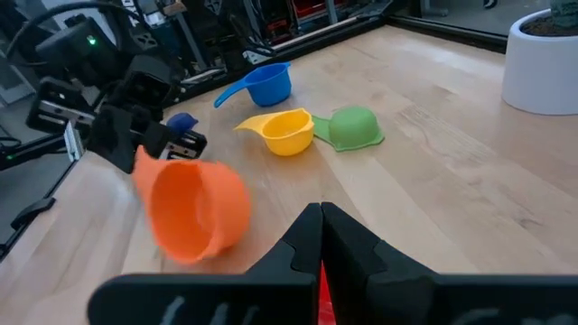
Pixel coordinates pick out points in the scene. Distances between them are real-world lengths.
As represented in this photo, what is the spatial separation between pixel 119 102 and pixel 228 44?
0.364m

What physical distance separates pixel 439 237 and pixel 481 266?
0.032 metres

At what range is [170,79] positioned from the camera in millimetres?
350

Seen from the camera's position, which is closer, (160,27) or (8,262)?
(8,262)

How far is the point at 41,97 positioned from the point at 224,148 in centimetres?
21.0

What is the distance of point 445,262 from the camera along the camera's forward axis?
0.201 metres

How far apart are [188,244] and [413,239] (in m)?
0.187

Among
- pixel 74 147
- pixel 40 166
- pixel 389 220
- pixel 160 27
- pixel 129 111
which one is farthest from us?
pixel 160 27

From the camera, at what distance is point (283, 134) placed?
1.233 ft

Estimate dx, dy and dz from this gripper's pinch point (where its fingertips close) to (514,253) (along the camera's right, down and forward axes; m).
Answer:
(0.138, 0.040, 0.083)

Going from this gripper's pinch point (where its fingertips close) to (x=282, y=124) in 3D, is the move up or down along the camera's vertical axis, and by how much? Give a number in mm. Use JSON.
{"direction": "up", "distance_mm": 70}

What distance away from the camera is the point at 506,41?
0.404 meters

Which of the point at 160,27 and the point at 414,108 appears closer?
the point at 414,108

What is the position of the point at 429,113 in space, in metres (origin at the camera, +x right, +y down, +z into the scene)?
(0.166, -0.062, 0.348)

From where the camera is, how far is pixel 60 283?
299 millimetres

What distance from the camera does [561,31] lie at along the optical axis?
0.876 feet

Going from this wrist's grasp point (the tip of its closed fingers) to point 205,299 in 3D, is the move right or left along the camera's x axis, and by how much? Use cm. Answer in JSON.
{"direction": "left", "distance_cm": 2.1}

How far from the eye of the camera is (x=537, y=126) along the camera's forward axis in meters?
0.277

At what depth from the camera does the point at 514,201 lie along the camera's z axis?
0.729 ft

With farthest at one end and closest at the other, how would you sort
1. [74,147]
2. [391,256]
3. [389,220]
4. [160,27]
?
1. [160,27]
2. [74,147]
3. [389,220]
4. [391,256]

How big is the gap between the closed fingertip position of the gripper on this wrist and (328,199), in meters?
0.177

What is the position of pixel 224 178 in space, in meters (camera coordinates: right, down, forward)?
(-0.055, 0.011, 0.245)

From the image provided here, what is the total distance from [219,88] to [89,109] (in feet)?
1.201

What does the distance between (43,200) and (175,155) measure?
0.781ft

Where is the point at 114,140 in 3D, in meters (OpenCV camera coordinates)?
(-0.187, -0.026, 0.308)

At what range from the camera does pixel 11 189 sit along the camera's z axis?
0.564 metres

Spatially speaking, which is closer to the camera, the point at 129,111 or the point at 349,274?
the point at 349,274
